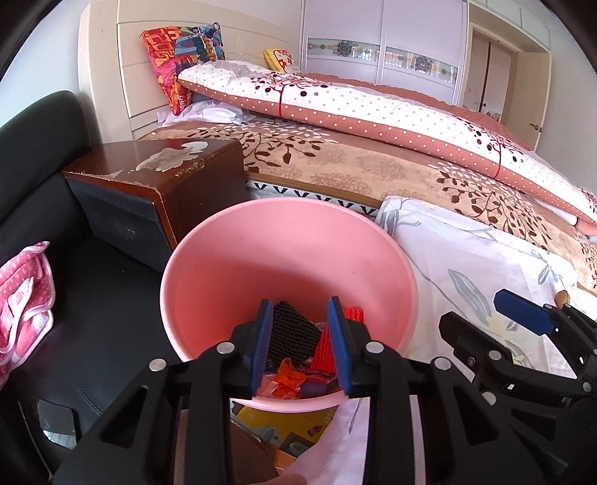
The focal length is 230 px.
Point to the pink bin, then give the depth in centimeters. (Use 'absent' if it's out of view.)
[287, 261], 31.0 cm
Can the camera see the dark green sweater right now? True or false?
False
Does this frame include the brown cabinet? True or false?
True
